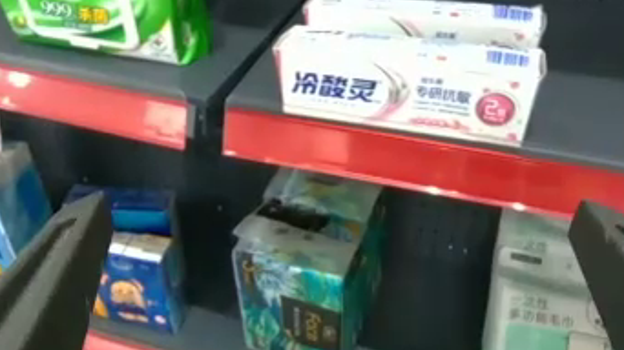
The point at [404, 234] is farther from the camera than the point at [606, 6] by 22.7 centimetres.
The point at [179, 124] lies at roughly 48.2 centimetres from the camera.
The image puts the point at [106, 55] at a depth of 53.3 centimetres.
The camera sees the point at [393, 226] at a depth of 83.9 centimetres.
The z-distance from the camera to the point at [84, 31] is 51.5 centimetres.
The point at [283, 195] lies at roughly 68.0 centimetres from the camera.
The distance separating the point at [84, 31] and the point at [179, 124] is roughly 12.2 centimetres.
